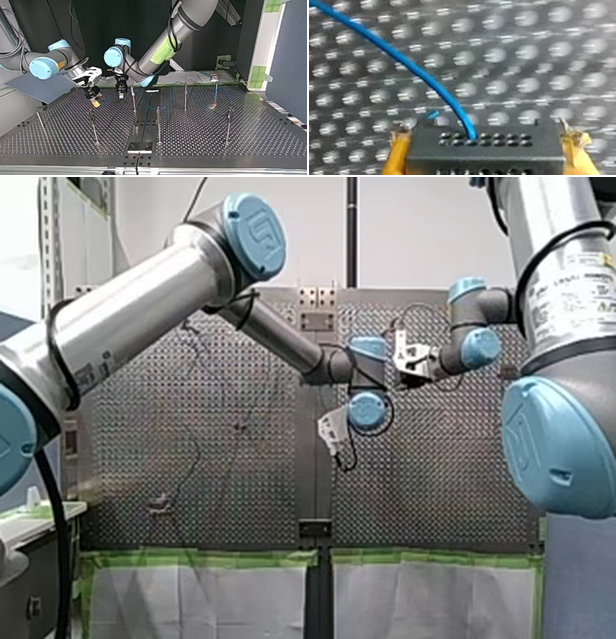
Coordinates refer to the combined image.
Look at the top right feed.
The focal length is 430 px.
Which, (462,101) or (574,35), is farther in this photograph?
(462,101)

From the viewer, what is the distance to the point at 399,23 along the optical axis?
28.4cm

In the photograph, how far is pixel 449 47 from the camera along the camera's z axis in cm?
27.7

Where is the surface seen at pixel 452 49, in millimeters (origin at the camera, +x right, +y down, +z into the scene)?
(-6, -24, 276)

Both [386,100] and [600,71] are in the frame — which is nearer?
[600,71]

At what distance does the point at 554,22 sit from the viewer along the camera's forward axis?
0.258 metres

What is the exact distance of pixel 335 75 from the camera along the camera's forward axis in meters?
0.299

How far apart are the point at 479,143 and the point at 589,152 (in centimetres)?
15.6

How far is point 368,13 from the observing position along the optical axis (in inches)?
11.35

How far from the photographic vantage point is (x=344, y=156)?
0.304m

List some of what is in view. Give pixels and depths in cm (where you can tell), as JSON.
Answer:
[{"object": "blue cable", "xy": [388, 52]}, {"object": "grey connector", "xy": [484, 152], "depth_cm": 12.0}]

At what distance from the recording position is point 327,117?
0.304 meters

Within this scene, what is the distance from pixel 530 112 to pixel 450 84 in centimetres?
5.4

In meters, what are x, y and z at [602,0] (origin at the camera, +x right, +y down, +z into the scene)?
(0.081, -0.050, 0.251)

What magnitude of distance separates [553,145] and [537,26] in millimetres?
151

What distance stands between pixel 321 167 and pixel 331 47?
0.085 m

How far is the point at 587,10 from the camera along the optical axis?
25.3 centimetres

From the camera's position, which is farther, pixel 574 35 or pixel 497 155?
pixel 574 35
